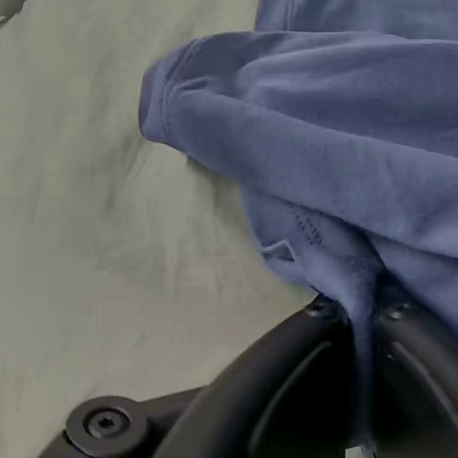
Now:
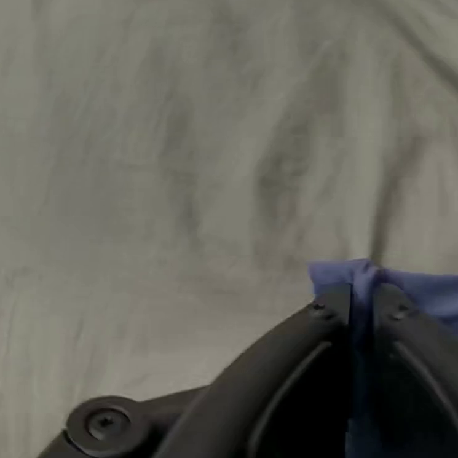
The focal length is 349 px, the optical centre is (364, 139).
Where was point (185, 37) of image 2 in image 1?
[122, 13]
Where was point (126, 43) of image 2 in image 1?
[82, 32]
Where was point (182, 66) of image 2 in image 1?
[119, 31]
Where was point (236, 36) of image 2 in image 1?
[156, 0]
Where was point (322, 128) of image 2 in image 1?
[209, 35]
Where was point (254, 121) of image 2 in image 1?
[164, 46]
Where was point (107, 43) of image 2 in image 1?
[69, 37]
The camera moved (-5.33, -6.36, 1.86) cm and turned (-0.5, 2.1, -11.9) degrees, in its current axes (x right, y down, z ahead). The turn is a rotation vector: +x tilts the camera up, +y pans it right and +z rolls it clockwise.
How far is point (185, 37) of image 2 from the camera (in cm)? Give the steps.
Same point in image 1: (122, 13)
Lens distortion: too large to triangulate
Estimated depth ≈ 15.9 cm
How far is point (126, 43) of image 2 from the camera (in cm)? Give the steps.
Same point in image 1: (82, 32)
Lens distortion: too large to triangulate
Estimated depth ≈ 15.8 cm
